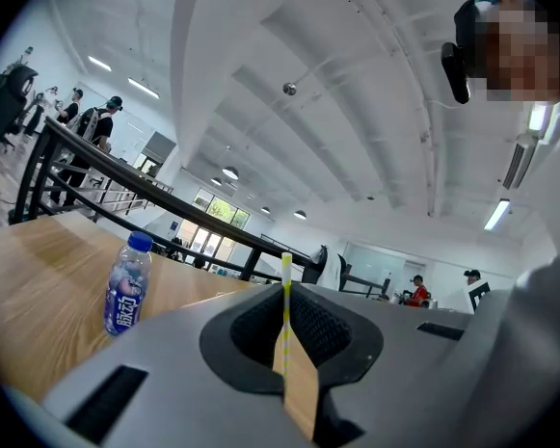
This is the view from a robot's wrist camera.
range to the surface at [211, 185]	652 centimeters
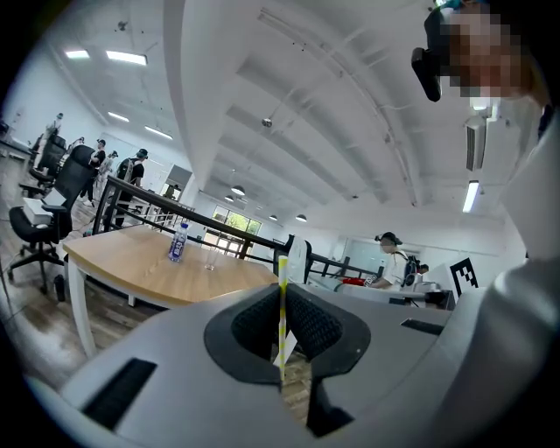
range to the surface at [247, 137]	387 centimeters
